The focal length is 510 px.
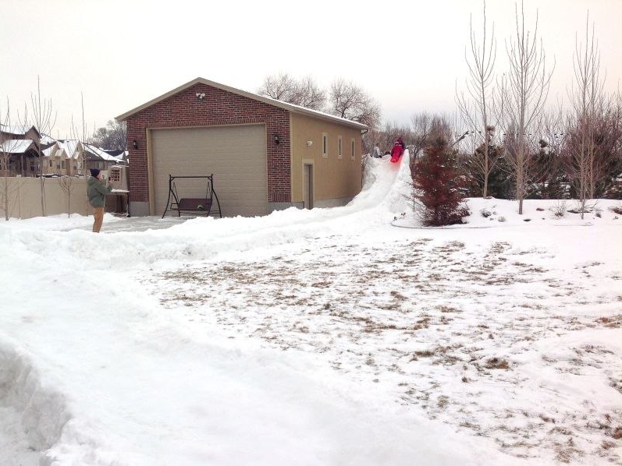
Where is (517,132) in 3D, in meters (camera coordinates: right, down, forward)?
(7.01, -3.41, 17.49)

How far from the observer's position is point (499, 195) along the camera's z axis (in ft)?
65.8

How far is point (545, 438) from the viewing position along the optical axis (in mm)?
3048

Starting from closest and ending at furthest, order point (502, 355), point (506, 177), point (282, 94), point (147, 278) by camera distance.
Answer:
point (502, 355)
point (147, 278)
point (506, 177)
point (282, 94)

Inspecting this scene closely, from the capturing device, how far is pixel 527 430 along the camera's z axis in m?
3.15

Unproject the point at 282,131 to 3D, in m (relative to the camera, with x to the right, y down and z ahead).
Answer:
(-0.94, -3.32, 16.73)

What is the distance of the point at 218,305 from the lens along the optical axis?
639 cm

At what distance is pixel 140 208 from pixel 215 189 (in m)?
3.03

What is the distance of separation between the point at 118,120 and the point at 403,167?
13054mm

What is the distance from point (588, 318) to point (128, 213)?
16.6 m

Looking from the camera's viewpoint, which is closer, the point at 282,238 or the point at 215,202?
the point at 282,238

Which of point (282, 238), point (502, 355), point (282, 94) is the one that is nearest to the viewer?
point (502, 355)

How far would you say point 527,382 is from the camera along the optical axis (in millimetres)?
3818

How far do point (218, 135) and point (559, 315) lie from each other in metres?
14.2

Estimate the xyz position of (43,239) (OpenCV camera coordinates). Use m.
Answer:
(-4.61, 0.11, 8.84)

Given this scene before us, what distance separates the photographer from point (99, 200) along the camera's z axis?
450 inches

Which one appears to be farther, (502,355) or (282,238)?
(282,238)

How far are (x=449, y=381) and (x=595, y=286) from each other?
12.2ft

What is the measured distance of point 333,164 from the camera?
2169 centimetres

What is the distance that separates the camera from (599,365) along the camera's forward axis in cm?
403

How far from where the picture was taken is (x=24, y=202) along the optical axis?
16258mm

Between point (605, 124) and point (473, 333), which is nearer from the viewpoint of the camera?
point (473, 333)

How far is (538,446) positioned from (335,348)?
204 centimetres
